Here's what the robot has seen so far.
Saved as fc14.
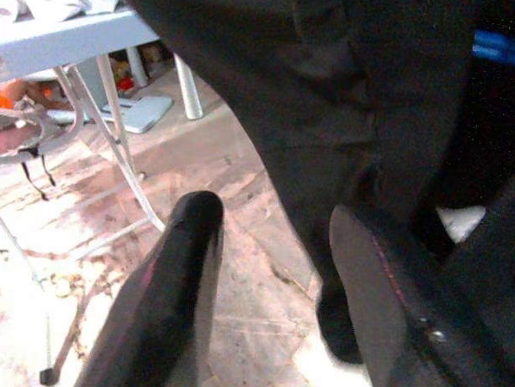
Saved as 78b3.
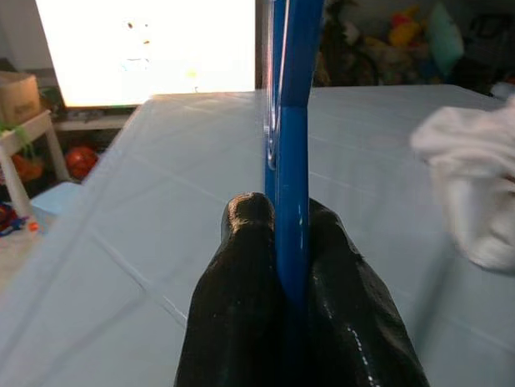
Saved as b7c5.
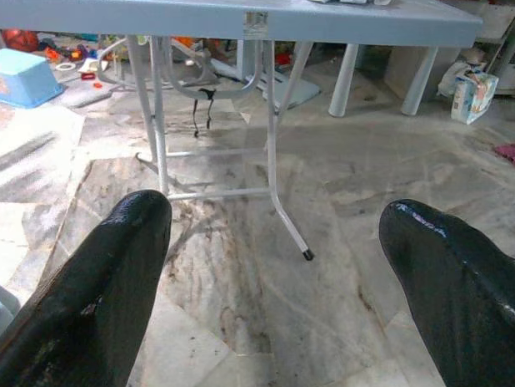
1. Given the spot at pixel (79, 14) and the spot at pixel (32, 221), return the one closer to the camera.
The nearer one is the spot at pixel (79, 14).
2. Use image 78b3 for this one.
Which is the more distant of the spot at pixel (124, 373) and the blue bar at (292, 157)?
It's the spot at pixel (124, 373).
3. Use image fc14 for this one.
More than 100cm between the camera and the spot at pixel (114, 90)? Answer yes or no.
No
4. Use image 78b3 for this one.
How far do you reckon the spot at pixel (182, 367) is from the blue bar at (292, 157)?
My estimate is 4.5cm.
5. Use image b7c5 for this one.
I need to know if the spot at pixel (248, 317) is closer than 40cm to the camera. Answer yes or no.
No
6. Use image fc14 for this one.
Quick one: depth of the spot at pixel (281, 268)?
The spot at pixel (281, 268) sits about 97.7cm away.
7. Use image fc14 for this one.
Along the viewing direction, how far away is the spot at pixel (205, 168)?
About 134.7cm.
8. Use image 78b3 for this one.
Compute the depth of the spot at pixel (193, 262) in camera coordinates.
25.5cm from the camera.
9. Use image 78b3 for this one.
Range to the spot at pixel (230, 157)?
It's about 42.4cm away.
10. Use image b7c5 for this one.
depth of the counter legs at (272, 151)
Around 101.6cm.
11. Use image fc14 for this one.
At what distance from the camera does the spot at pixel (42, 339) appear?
Around 86.8cm.
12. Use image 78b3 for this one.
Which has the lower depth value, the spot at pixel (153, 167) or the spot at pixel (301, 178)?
The spot at pixel (301, 178) is in front.
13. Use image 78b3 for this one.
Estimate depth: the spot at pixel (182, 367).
The spot at pixel (182, 367) sits about 5.6cm away.
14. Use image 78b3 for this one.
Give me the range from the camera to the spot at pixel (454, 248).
Looks like 26.8cm.
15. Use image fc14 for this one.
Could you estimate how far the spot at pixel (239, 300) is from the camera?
91.8cm.
